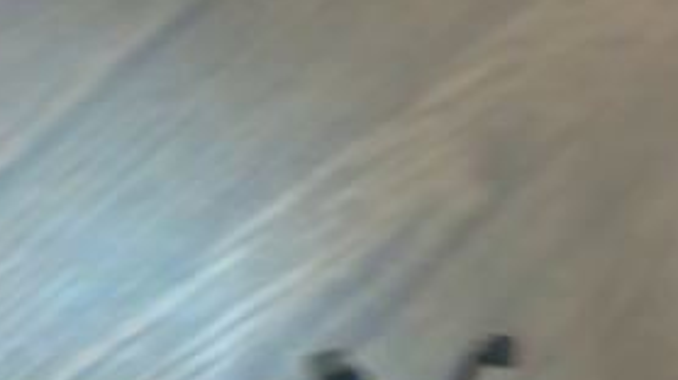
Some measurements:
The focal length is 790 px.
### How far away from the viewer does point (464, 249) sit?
about 18.0 inches

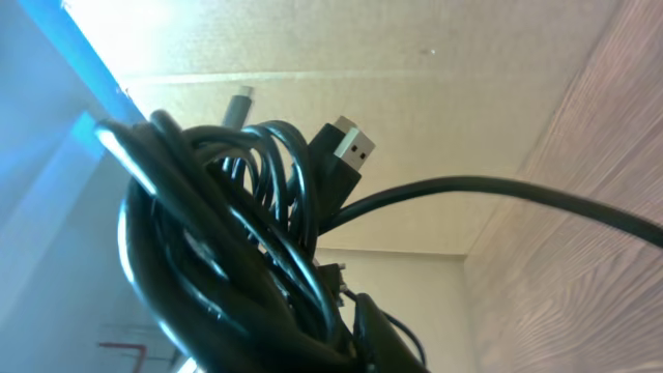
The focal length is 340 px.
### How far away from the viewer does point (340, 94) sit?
about 23.0 inches

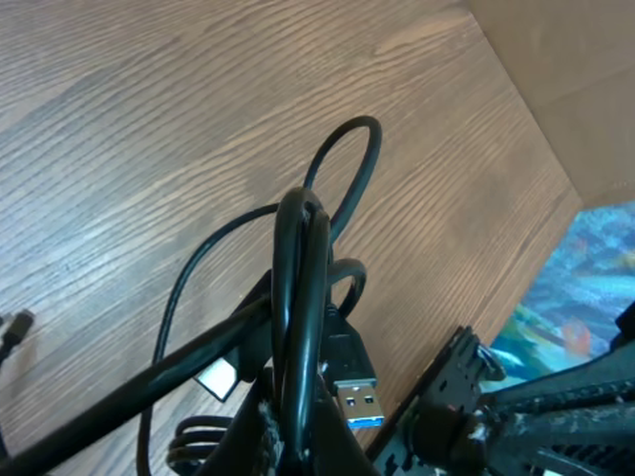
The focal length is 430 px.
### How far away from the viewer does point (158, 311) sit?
about 15.6 inches

